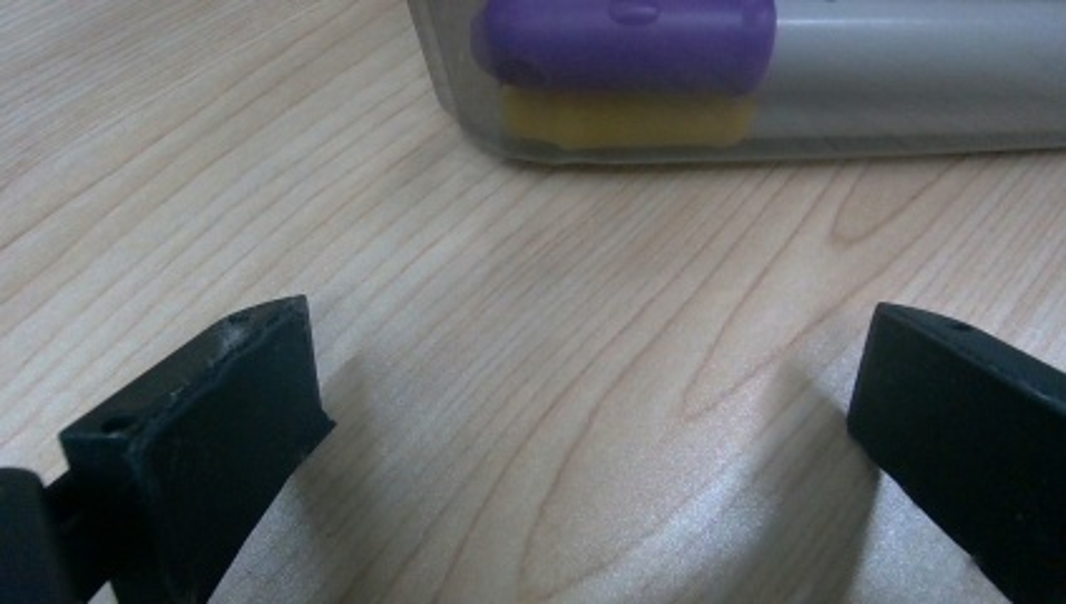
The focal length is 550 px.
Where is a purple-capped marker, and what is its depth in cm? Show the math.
Pixel: (556, 44)
Edge pixels: (473, 47), (773, 47)
Apparent span = 773 − 473 = 300 px
Real span ≈ 4.9 cm
Depth = focal length × real span / apparent span = 550 × 4.9 / 300 = 9.0 cm
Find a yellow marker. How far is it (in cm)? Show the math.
Pixel: (574, 119)
Edge pixels: (502, 116), (749, 126)
Apparent span = √((749 − 502)² + (126 − 116)²) = 247 px
Real span ≈ 4.9 cm
Depth = focal length × real span / apparent span = 550 × 4.9 / 247 = 10.9 cm
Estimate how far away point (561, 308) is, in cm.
10.7
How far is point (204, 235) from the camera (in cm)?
11.2
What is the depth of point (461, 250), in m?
0.112
